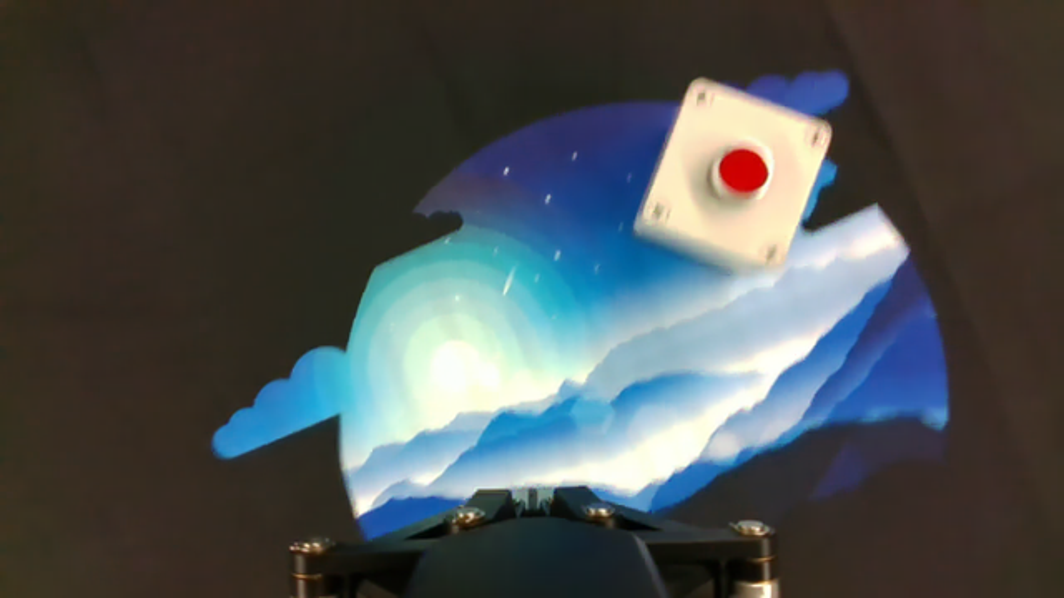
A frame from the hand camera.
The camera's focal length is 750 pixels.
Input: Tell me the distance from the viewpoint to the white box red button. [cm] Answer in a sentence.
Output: I'd say 35.9 centimeters.
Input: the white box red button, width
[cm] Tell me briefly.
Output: Roughly 7.5 centimeters.
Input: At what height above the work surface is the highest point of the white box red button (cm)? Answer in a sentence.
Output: It reaches 9.6 centimeters.
